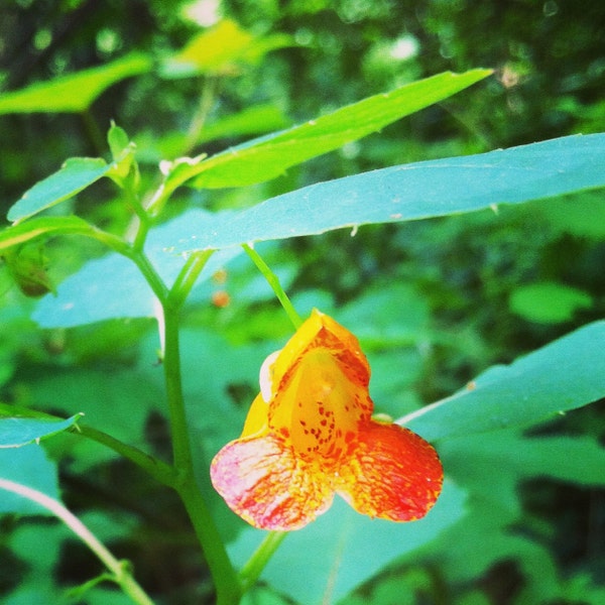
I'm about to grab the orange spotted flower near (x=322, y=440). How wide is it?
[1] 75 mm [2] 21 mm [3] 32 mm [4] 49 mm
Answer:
[2]
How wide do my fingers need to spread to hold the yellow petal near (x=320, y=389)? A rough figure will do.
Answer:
10 mm
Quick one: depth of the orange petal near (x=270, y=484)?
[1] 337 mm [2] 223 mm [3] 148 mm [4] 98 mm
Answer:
[4]
